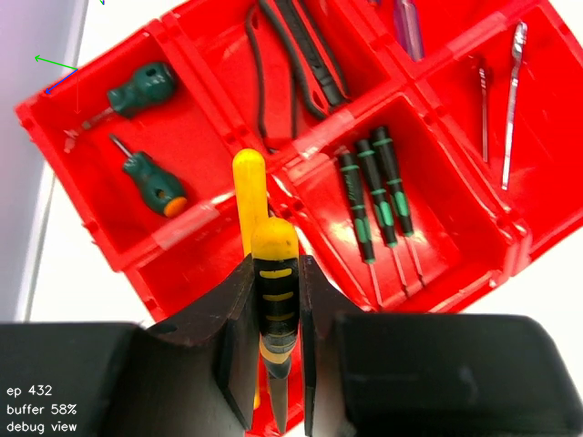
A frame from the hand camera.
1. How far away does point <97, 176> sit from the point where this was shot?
Around 28.1 cm.
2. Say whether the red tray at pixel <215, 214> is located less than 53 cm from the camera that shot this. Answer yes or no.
Yes.
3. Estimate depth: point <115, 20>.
Around 33.1 cm.
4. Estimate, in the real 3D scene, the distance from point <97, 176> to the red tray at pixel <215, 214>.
Around 11.5 cm.
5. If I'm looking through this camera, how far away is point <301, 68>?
Around 29.2 cm.
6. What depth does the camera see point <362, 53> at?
Around 25.5 cm.
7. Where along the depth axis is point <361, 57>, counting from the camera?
Around 25.9 cm.
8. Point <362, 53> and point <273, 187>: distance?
Around 11.7 cm.
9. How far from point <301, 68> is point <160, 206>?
Around 16.0 cm.
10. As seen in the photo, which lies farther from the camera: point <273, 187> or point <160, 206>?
Point <160, 206>.
